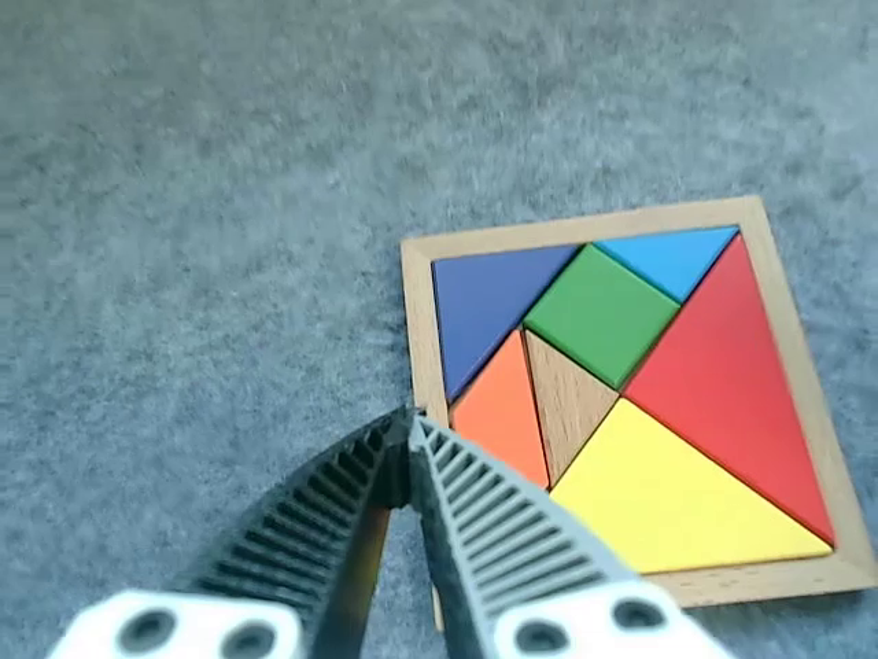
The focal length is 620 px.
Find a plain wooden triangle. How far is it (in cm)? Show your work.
Location: (574, 401)
Opposite edges: (538, 409), (618, 395)
Apparent span = √((618 - 538)² + (409 - 395)²) = 81 px
Real span ≈ 2.4 cm
Distance = focal length × real span / apparent span = 620 × 2.4 / 81 = 18.4 cm
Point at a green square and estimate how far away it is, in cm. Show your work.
Location: (598, 315)
Opposite edges: (554, 282), (648, 347)
Apparent span = √((648 - 554)² + (347 - 282)²) = 114 px
Real span ≈ 3.5 cm
Distance = focal length × real span / apparent span = 620 × 3.5 / 114 = 19.0 cm
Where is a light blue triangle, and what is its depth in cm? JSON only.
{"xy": [675, 260], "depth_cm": 19.8}
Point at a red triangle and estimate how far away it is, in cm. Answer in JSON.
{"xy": [711, 380], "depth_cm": 18.5}
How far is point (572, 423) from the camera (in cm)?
18.2
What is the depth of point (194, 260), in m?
0.221
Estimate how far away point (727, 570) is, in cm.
16.8
